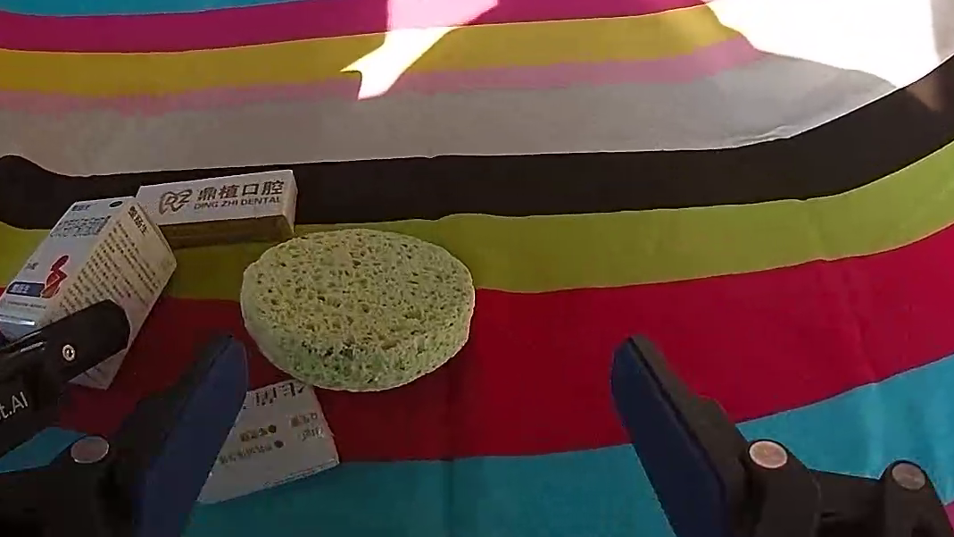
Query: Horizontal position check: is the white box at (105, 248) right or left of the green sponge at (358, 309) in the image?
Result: left
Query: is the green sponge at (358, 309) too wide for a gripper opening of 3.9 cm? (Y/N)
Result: Y
